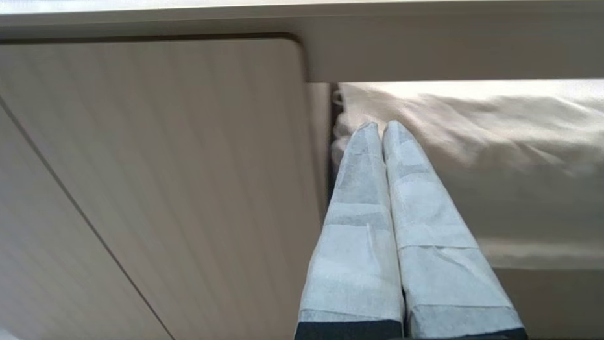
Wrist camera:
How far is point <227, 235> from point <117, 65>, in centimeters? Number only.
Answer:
34.7
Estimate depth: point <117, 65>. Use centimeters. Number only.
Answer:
53.7
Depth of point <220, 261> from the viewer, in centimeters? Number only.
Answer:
82.7
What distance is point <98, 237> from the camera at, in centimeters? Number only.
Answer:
81.0
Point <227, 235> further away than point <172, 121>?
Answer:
Yes
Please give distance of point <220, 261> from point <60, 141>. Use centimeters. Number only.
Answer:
34.3
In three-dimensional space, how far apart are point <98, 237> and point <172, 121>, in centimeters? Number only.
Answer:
34.7
